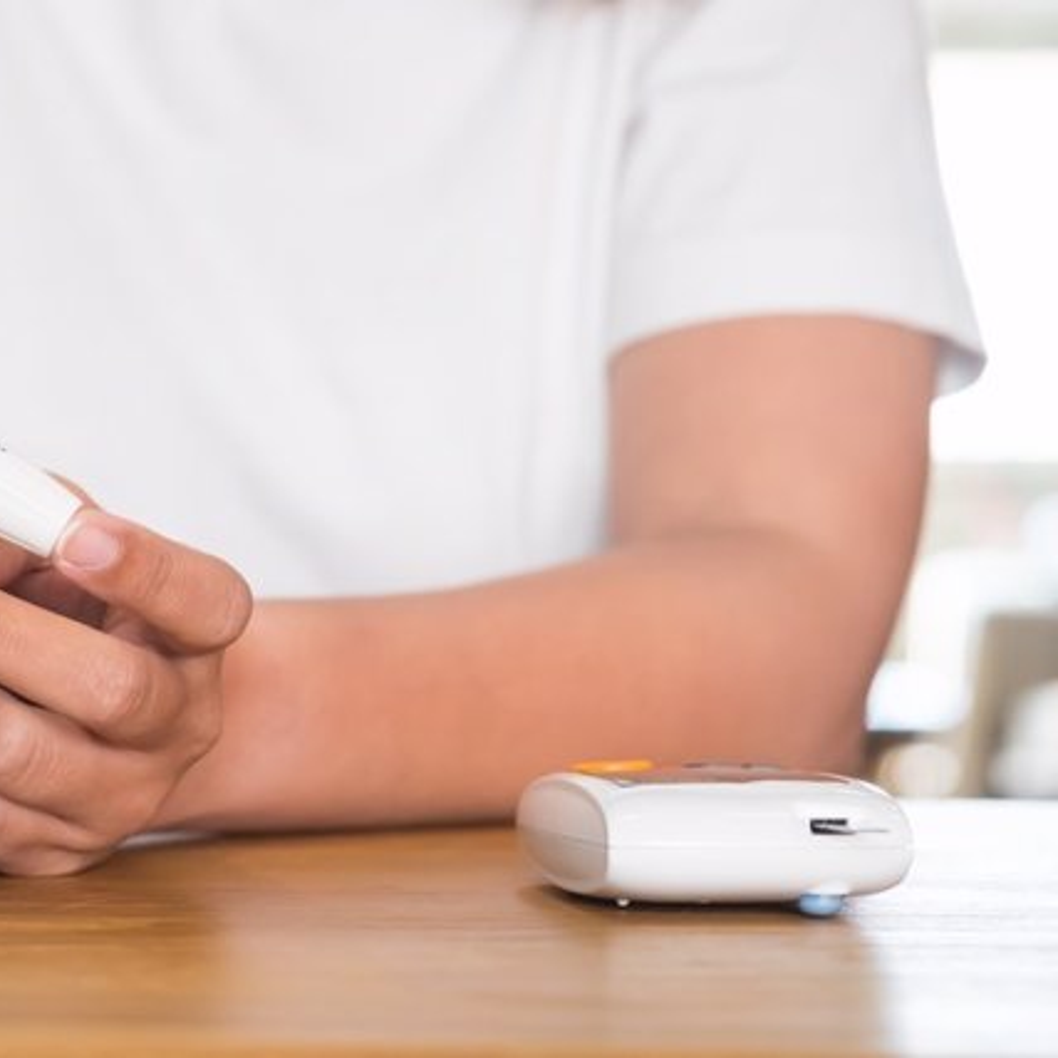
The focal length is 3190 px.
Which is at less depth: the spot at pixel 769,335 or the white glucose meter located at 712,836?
The white glucose meter located at 712,836.
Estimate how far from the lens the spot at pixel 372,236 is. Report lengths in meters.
0.843 m.
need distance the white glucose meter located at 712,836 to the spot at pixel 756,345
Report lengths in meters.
0.242 m.
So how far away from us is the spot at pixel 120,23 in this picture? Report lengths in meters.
0.853 m.
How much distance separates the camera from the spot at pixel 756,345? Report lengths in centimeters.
77.7 cm.
